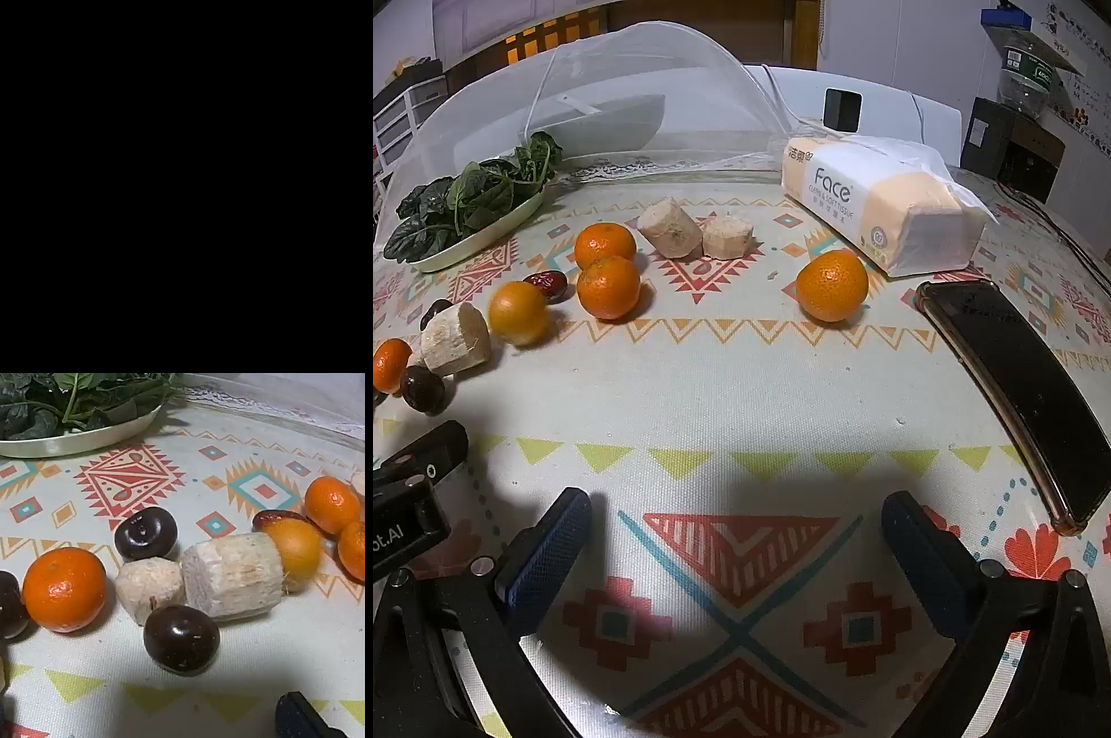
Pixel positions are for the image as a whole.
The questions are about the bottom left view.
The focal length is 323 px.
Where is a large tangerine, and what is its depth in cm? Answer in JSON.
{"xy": [65, 590], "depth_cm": 11.5}
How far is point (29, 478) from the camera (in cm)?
20.5
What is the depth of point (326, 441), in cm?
26.3
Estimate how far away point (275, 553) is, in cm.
11.2
